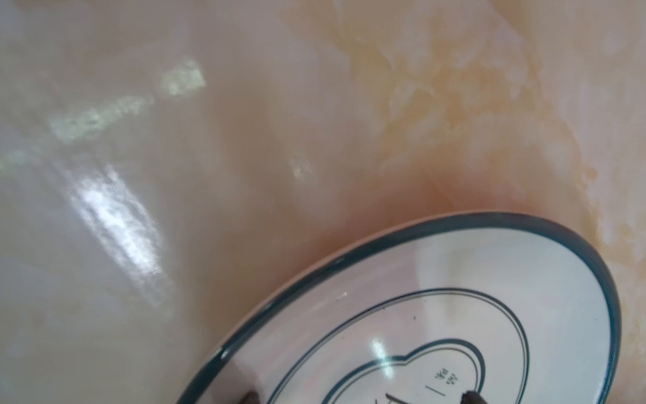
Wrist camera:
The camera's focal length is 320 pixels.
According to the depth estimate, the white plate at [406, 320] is 10.0 centimetres from the camera.
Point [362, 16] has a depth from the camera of 8.0 centimetres.
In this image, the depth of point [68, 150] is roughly 7.6 centimetres.
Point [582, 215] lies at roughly 11.4 centimetres from the camera.
